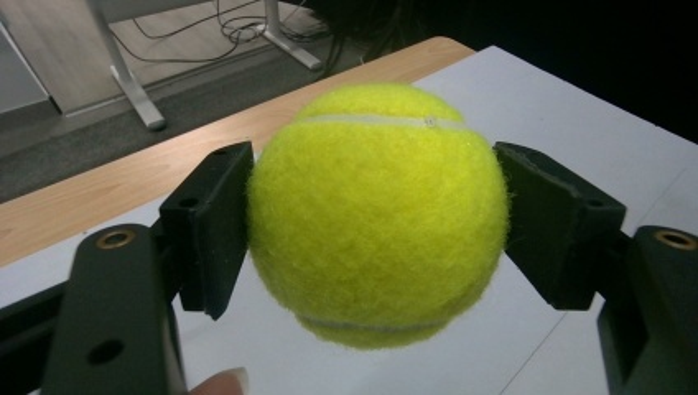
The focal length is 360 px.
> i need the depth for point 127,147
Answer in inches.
54.7 inches
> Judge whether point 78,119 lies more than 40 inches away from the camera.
Yep
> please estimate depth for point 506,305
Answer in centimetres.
27.9 centimetres
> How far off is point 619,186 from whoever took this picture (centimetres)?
37.9 centimetres
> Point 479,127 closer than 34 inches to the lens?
Yep
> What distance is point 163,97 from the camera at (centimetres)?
162.8 centimetres
